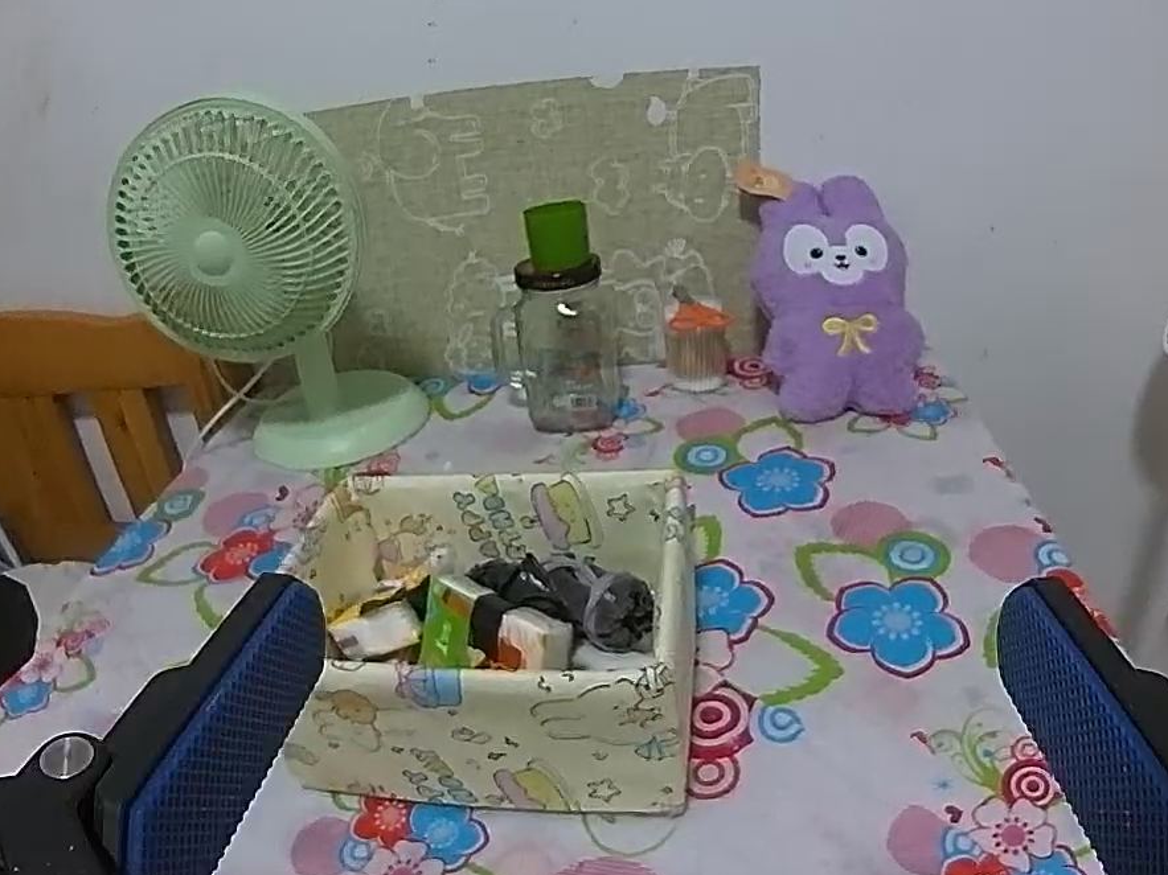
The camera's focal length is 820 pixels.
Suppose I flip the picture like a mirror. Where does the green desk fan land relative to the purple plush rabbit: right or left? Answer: right
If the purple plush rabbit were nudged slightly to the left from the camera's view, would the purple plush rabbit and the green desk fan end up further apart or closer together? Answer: closer together
